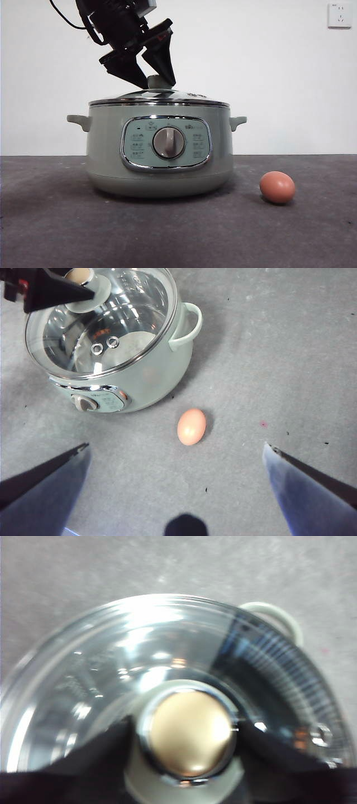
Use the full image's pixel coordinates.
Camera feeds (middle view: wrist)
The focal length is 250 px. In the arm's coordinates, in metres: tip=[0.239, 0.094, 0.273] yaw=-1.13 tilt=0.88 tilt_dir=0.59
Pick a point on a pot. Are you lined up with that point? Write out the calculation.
Pot: at (157, 374)
Spot straight below the gripper: (214, 505)
Offset right in the image ≈ -0.068 m
Offset up in the image ≈ 0.168 m
Image right, in the arm's axes = (cos(yaw), sin(yaw)) = (cos(-1.13), sin(-1.13)) = (0.427, -0.904)
Image up, in the arm's axes = (-sin(yaw), cos(yaw)) = (0.904, 0.427)
Move = offset right × image right + offset up × image up = -0.068 × (0.427, -0.904) + 0.168 × (0.904, 0.427) = (0.123, 0.133) m
Target = tip + move = (0.239, 0.094) + (0.123, 0.133) = (0.362, 0.227) m
Distance to move = √(0.123² + 0.133²) = 0.181 m
Lined up (within 0.02 m)? 0.181 ≥ 0.02, so no
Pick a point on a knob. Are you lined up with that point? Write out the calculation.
Knob: at (101, 291)
Spot straight below the gripper: (214, 505)
Offset right in the image ≈ -0.127 m
Offset up in the image ≈ 0.251 m
Image right, in the arm's axes = (cos(yaw), sin(yaw)) = (cos(-1.13), sin(-1.13)) = (0.427, -0.904)
Image up, in the arm's axes = (-sin(yaw), cos(yaw)) = (0.904, 0.427)
Move = offset right × image right + offset up × image up = -0.127 × (0.427, -0.904) + 0.251 × (0.904, 0.427) = (0.173, 0.222) m
Target = tip + move = (0.239, 0.094) + (0.173, 0.222) = (0.412, 0.316) m
Distance to move = √(0.173² + 0.222²) = 0.281 m
Lined up (within 0.02 m)? 0.281 ≥ 0.02, so no
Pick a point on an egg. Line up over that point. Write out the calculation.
Egg: at (192, 426)
Spot straight below the gripper: (214, 505)
Offset right in the image ≈ -0.024 m
Offset up in the image ≈ 0.105 m
Image right, in the arm's axes = (cos(yaw), sin(yaw)) = (cos(-1.13), sin(-1.13)) = (0.427, -0.904)
Image up, in the arm's axes = (-sin(yaw), cos(yaw)) = (0.904, 0.427)
Move = offset right × image right + offset up × image up = -0.024 × (0.427, -0.904) + 0.105 × (0.904, 0.427) = (0.085, 0.067) m
Target = tip + move = (0.239, 0.094) + (0.085, 0.067) = (0.324, 0.161) m
Distance to move = √(0.085² + 0.067²) = 0.108 m
Lined up already (within 0.02 m)? 0.108 ≥ 0.02, so no
